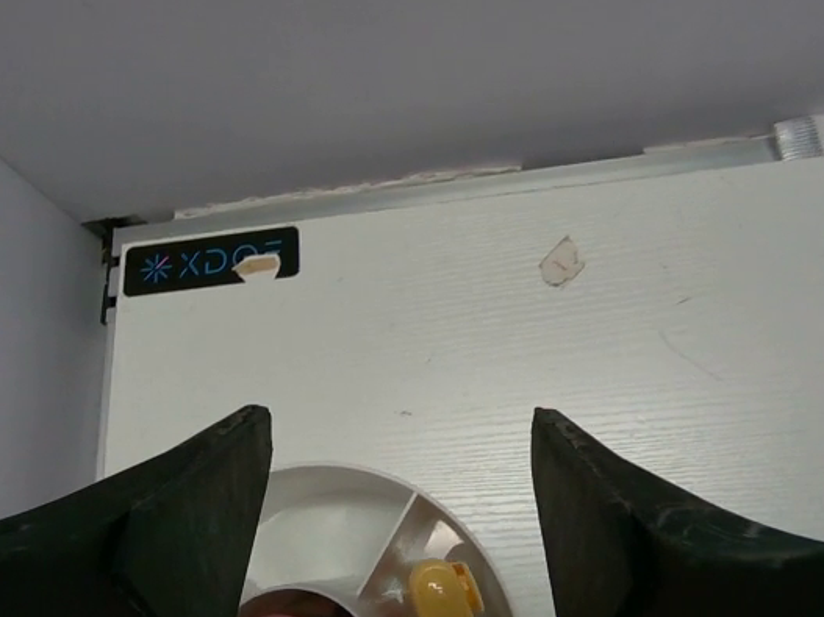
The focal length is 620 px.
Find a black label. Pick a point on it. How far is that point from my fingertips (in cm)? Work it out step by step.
Where the fingertips would meet: pixel (397, 421), depth ~ 14.9 cm
Black label: pixel (207, 261), depth ~ 37.8 cm
Ahead = object depth - fingertip depth = 37.8 - 14.9 = 22.9 cm
Right of the fingertips ~ -12.6 cm
Down from the fingertips ~ -7.3 cm
Distance = sqrt(ahead**2 + right**2 + down**2) = sqrt(22.9**2 + (-12.6)**2 + (-7.3)**2) = 27.1 cm
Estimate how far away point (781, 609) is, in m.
0.049
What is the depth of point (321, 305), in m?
0.361
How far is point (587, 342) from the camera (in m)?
0.337
